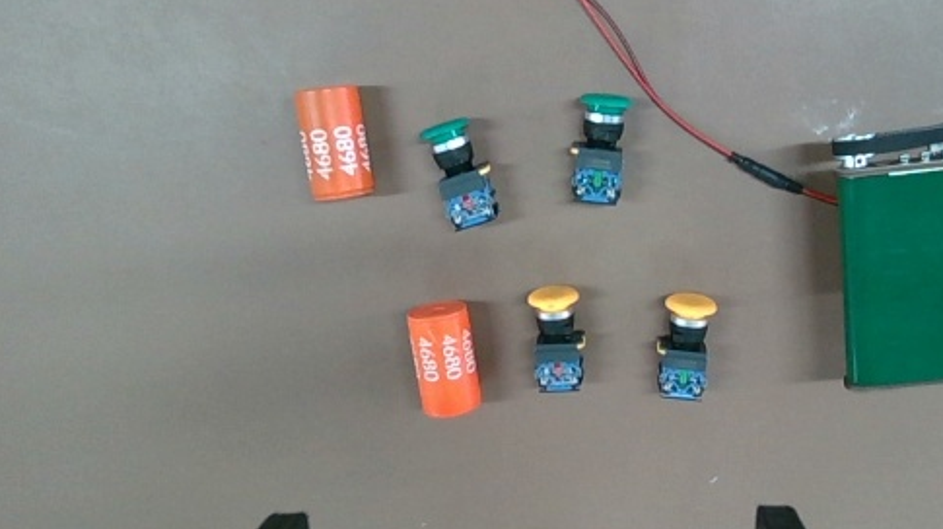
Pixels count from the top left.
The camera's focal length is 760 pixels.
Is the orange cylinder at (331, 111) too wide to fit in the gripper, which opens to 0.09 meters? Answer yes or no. no
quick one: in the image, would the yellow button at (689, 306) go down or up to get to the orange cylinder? up
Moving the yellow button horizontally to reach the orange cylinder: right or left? left
